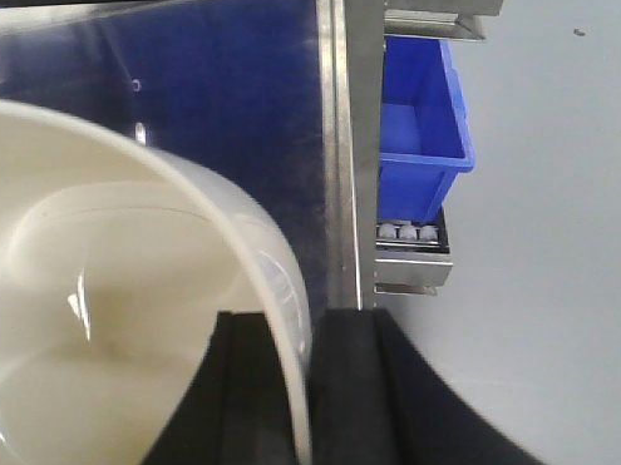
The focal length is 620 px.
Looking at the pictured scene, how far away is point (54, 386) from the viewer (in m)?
0.17

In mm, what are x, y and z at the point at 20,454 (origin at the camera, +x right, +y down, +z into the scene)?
(-75, 57, 165)

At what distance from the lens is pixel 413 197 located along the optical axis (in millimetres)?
1080

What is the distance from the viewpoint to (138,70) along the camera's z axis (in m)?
0.47

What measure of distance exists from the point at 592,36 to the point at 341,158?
163.0 centimetres

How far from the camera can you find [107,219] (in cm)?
16.4

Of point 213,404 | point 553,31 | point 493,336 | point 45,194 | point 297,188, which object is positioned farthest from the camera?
point 553,31

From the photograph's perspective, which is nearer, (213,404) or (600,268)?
(213,404)

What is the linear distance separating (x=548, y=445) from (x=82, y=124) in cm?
120.6

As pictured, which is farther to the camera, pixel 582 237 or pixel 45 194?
pixel 582 237

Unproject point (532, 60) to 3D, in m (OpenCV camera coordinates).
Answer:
(0.595, -0.462, 1.652)

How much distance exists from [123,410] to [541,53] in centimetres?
174.8

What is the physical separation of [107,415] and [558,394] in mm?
1183

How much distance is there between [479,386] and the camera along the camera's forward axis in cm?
120.4

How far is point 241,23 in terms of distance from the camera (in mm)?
495

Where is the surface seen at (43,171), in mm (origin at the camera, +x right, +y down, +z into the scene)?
(-63, -15, 146)

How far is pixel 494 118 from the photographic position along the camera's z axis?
153.5 cm

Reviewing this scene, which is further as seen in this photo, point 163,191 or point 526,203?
point 526,203

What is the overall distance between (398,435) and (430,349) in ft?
3.86

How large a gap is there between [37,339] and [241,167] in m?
0.25

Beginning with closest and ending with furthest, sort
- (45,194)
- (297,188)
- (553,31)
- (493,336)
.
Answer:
(45,194)
(297,188)
(493,336)
(553,31)

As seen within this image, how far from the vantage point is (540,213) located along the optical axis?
141.0 cm

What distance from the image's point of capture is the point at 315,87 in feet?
1.46
